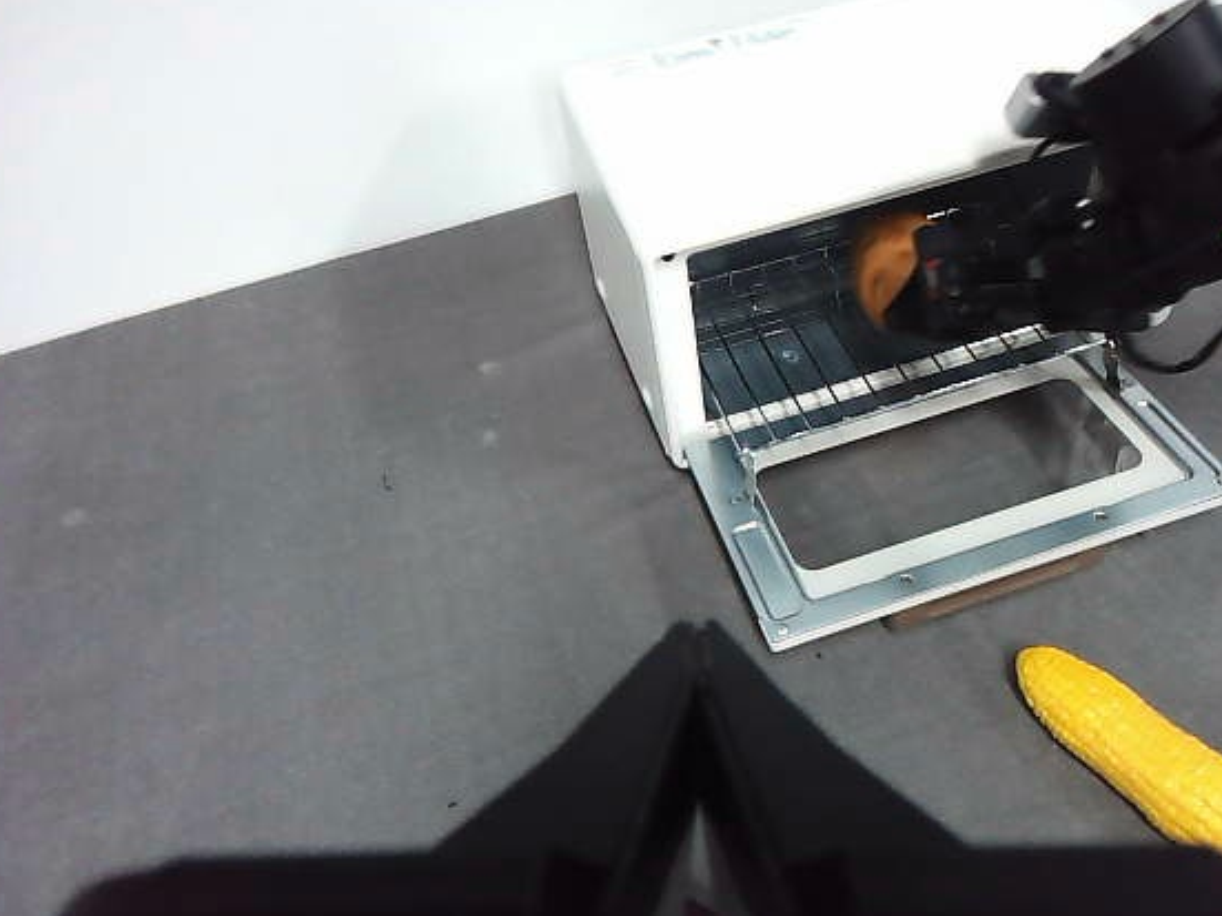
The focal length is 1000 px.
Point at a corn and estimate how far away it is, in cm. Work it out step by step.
Pixel: (1189, 788)
Edge pixels: (1113, 788), (1163, 717)
Size in the image = √((1163 - 1113)² + (788 - 717)²) = 87 px
Actual size ≈ 4.3 cm
Distance from the camera = focal length × actual size / size in the image = 1000 × 4.3 / 87 = 49.4 cm
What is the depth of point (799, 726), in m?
0.099
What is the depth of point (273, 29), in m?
0.725
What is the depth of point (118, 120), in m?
0.729
